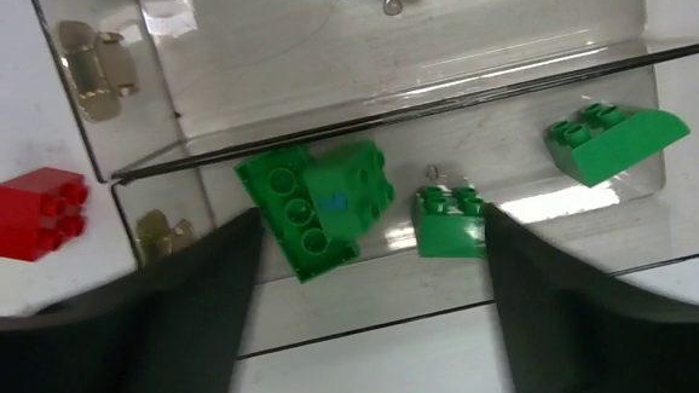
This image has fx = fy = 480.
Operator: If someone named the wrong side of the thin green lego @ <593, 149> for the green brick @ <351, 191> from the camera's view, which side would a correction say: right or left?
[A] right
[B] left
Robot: B
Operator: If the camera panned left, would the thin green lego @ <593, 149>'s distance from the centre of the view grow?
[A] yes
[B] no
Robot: A
